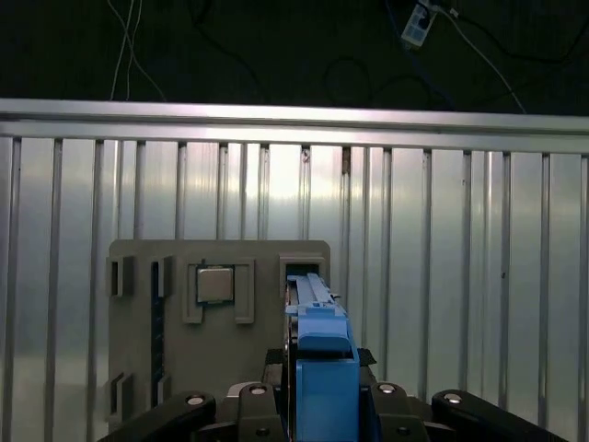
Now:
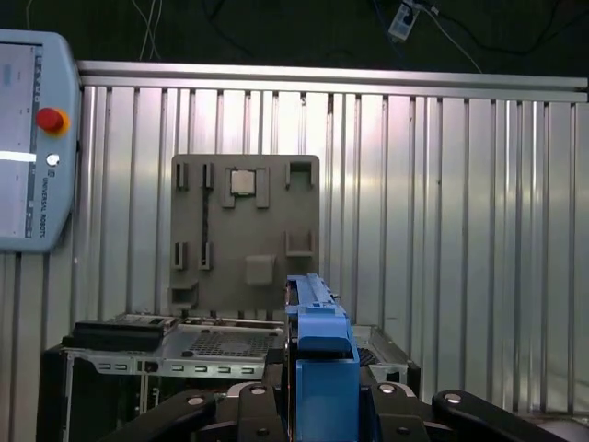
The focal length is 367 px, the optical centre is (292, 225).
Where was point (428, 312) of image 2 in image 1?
out of view
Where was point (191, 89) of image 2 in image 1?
[139, 141]
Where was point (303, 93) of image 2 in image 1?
[305, 145]
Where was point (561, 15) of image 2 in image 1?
out of view
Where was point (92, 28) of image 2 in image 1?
[62, 33]
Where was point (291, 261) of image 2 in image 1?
hidden
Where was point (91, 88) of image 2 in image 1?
out of view
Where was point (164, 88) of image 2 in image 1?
[98, 140]
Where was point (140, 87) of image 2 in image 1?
[63, 138]
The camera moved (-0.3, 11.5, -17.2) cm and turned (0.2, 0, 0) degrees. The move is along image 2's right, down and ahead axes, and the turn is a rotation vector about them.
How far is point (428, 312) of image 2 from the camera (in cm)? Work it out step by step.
In image 1: out of view, so can't triangulate
Depth ≈ 52.6 cm
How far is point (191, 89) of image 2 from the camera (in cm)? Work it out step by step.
In image 1: (139, 141)
Lens distortion: small
With the camera's turn undone = (139, 141) rotated by (-0.2, 0, 0) degrees = (139, 142)
Shift in y = 142 − 89 = 53 px
Pixels from centre = 142 − 225 = -83 px
Depth = (focal length × move down − pixels from centre × move ahead) ÷ shift = (367 × 11.5 − (-83) × (-17.2)) ÷ 53 = (4220.5 − 1427.6) ÷ 53 = 2792.9 ÷ 53 = 52.7 cm
